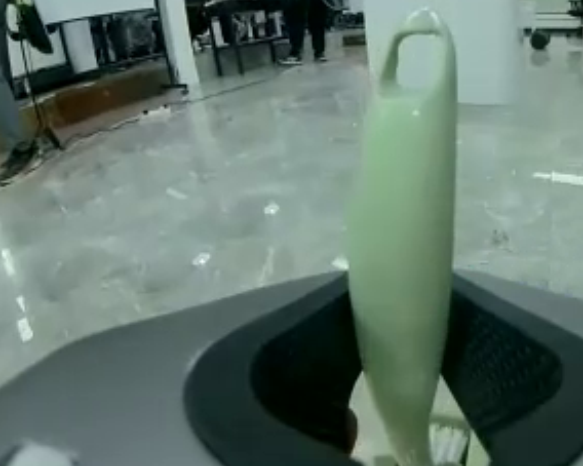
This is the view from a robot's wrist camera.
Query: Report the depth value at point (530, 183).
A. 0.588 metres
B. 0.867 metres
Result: A. 0.588 metres
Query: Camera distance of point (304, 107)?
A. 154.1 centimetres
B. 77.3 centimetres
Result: A. 154.1 centimetres
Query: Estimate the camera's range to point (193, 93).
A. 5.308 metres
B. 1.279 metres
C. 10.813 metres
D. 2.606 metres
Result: D. 2.606 metres
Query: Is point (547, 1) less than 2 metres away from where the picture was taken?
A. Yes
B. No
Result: B. No
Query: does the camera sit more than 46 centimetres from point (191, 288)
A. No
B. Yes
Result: B. Yes
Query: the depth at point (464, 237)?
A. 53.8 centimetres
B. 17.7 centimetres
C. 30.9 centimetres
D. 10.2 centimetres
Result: A. 53.8 centimetres
